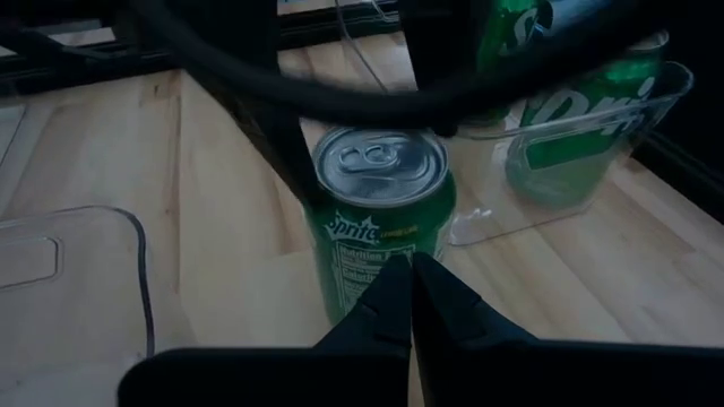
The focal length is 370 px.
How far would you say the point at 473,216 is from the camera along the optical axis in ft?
0.928

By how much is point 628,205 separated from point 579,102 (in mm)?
125

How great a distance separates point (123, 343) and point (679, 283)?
35.4 cm

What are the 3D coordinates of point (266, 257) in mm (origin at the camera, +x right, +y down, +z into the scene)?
(-73, 37, 262)

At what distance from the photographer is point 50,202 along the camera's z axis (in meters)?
0.304

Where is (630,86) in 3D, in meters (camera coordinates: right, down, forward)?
(0.145, -0.066, 0.202)

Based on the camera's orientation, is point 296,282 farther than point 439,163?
Yes

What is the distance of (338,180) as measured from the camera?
0.137 m

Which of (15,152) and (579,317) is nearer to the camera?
(579,317)

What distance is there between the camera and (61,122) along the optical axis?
1.268 ft

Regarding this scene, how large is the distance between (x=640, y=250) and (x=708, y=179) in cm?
9.3

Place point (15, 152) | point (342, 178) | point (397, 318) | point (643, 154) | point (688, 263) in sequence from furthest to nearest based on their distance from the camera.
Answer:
point (15, 152) > point (643, 154) > point (688, 263) > point (342, 178) > point (397, 318)

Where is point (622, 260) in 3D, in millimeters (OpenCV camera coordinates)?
(176, 38, 252)

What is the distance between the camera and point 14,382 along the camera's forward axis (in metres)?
0.206

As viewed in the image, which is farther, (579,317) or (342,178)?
(579,317)

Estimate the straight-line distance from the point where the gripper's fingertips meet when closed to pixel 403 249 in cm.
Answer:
3.3

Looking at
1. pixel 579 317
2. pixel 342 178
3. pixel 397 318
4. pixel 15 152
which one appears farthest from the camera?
pixel 15 152

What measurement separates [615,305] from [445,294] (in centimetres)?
21.2

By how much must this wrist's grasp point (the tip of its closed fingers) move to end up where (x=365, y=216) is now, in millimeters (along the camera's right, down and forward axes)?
(-11, -15, 24)

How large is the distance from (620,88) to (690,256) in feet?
0.460

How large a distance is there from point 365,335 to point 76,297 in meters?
0.269

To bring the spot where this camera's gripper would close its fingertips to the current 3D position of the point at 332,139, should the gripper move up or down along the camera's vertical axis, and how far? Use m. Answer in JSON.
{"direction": "up", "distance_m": 0.045}

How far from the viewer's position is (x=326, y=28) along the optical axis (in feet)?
1.638

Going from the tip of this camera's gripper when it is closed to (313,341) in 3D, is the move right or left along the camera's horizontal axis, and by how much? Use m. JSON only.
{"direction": "left", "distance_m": 0.043}

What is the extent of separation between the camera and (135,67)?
451 millimetres

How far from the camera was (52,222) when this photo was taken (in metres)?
0.289

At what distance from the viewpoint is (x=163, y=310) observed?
0.770 ft
